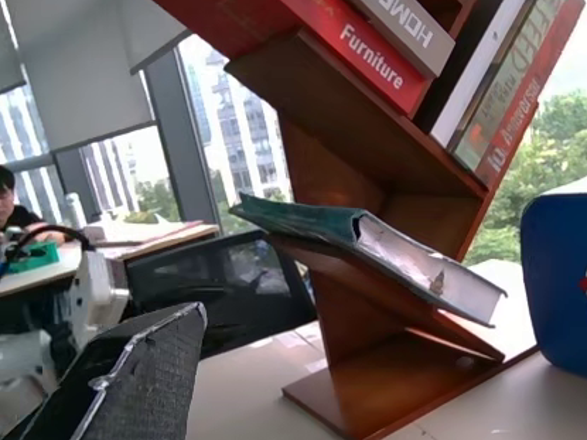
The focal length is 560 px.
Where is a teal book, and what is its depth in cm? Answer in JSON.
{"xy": [433, 276], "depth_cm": 39.5}
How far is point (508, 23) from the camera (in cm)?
46.4
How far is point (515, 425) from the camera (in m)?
0.445
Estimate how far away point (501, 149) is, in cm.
47.4
